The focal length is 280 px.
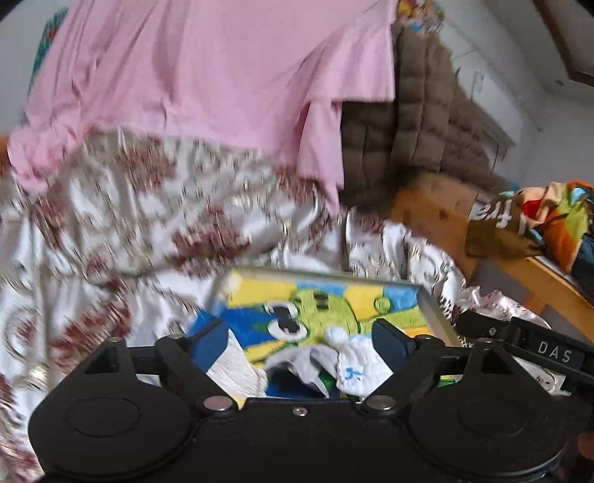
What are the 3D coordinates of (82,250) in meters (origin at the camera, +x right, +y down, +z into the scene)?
(-0.339, -0.010, 0.334)

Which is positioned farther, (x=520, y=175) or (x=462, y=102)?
(x=520, y=175)

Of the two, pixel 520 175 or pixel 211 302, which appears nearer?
pixel 211 302

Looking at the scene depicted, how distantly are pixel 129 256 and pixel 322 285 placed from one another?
32.7 cm

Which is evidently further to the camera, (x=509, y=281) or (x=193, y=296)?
(x=509, y=281)

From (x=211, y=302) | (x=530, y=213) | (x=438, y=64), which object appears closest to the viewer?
(x=211, y=302)

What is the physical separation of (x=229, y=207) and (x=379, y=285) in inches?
12.83

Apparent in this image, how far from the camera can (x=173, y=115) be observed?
2.031 ft

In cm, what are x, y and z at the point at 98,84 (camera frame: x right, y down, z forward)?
(-64.5, -54.6, 57.7)

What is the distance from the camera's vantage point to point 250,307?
413 millimetres

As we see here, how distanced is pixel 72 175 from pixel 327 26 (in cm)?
99.9

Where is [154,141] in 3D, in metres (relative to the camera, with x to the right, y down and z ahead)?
(-0.345, -0.272, 0.553)

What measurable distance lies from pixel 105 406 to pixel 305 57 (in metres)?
1.106

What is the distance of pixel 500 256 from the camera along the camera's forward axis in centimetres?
46.9

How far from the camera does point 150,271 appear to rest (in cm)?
40.6

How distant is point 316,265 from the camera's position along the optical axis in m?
0.549

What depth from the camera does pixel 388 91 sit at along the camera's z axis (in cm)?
65.6

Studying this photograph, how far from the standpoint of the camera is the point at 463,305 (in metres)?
0.427

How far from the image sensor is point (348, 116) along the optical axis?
2.427 ft

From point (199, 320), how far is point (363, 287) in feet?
0.947

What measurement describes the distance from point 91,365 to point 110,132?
694mm

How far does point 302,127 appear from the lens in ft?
2.564

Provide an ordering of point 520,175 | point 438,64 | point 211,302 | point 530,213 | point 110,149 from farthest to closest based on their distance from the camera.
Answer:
point 520,175, point 438,64, point 110,149, point 530,213, point 211,302
